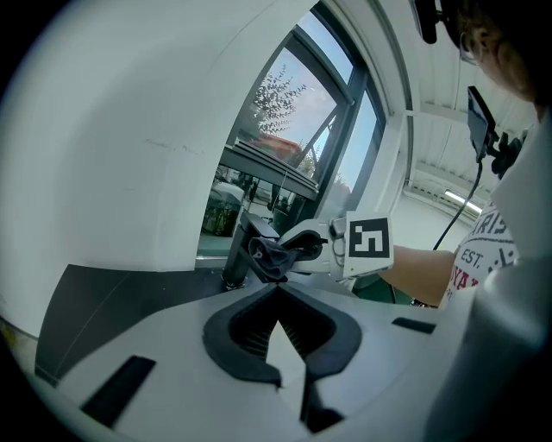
Work out how far point (351, 206) is from the camera's viewpoint.
[A] 1.567 m [B] 0.726 m [C] 0.337 m
[A]
camera to point (291, 297) distance pls
[A] 0.383 m [B] 0.179 m [C] 0.083 m
[C]
From the camera, how far is point (292, 172)?
[A] 0.735 m [B] 1.764 m [C] 1.138 m [D] 0.474 m
[A]
